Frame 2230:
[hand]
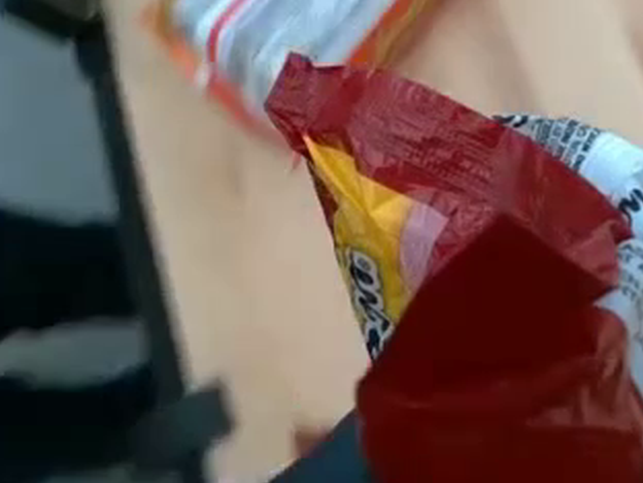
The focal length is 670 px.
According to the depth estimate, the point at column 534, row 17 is 27.4 centimetres from the camera.
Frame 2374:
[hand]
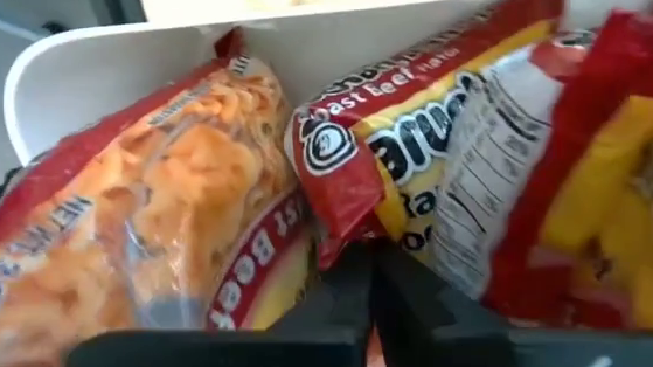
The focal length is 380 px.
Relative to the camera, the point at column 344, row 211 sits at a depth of 8.7 centimetres.
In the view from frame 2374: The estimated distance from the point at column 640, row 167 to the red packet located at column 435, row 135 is 4.0 centimetres.
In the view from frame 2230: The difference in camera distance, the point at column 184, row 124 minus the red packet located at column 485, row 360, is 30.6 centimetres.
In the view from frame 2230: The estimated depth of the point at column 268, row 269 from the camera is 31.7 centimetres.
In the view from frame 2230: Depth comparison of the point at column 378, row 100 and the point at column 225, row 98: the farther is the point at column 225, row 98.
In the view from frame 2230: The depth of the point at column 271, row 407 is 30.3 centimetres.
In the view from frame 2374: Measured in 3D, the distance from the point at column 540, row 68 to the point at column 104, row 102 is 11.6 centimetres.
